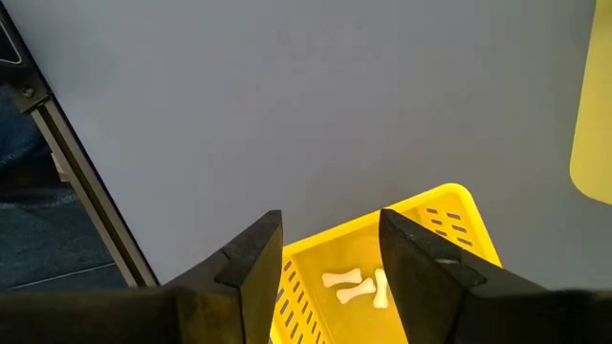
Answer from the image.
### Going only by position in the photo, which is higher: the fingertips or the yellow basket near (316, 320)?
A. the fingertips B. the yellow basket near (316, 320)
A

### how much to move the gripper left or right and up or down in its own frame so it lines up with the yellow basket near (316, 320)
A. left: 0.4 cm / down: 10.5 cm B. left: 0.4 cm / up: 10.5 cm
A

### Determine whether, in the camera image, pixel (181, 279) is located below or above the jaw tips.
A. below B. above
A

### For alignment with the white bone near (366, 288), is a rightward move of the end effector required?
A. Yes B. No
A

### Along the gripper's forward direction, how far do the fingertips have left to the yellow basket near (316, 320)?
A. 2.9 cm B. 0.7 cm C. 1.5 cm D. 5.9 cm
D

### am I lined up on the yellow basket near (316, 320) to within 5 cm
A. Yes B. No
B

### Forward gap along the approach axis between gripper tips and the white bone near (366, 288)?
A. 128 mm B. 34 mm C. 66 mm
C

